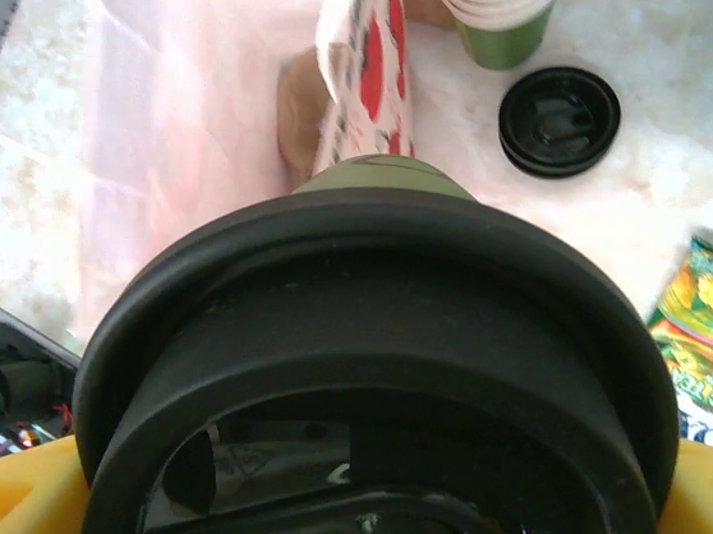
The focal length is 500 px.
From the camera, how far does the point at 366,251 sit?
0.222ft

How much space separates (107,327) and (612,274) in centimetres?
39.9

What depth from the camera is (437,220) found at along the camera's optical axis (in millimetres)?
64

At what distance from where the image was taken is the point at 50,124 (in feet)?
1.888

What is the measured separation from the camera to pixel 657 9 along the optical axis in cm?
39.7

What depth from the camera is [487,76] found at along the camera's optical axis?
43.4 cm

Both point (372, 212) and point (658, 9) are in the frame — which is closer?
point (372, 212)

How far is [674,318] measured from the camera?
35.6 centimetres

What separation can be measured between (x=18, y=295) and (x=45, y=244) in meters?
0.066

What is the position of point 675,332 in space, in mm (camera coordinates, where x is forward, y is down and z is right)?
(353, 47, 230)

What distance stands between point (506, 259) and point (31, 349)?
2.000 ft

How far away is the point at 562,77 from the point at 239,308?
0.399 meters

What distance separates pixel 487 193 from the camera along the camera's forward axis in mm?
426

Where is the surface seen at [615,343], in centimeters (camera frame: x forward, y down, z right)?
(7.0, 1.1, 3.6)

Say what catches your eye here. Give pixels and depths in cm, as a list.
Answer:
- spare black lid [560,120]: 39.4 cm
- takeout coffee [382,372]: 5.7 cm

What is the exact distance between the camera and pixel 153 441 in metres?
0.062

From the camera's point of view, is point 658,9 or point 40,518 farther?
point 658,9

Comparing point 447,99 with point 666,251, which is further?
point 447,99
